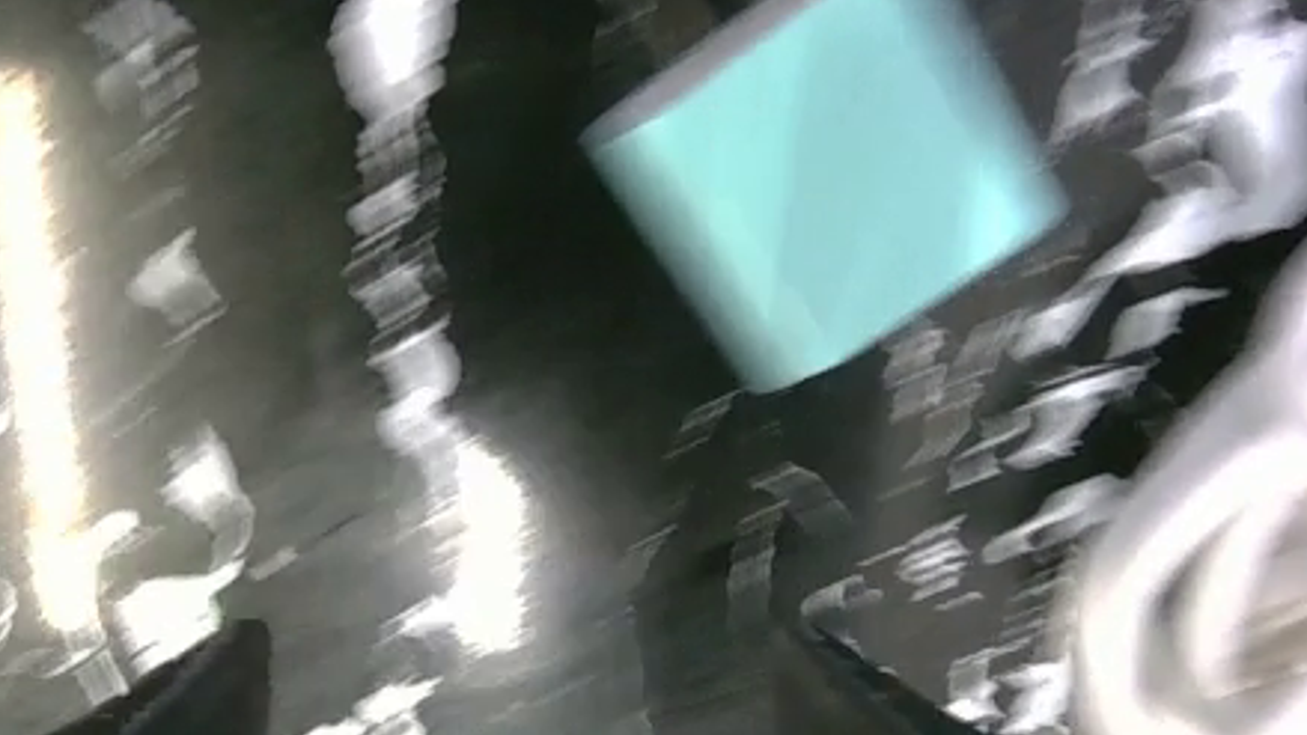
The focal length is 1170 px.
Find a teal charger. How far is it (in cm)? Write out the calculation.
Location: (826, 171)
Opposite edges: (740, 16), (926, 307)
Span in the image = sqrt((926 - 740)^2 + (307 - 16)^2) = 345 px
Actual span ≈ 4.4 cm
Distance from the camera = focal length * actual span / span in the image = 1170 * 4.4 / 345 = 14.9 cm
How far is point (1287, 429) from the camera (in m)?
0.152
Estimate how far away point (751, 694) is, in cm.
21.3
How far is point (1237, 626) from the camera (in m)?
0.164
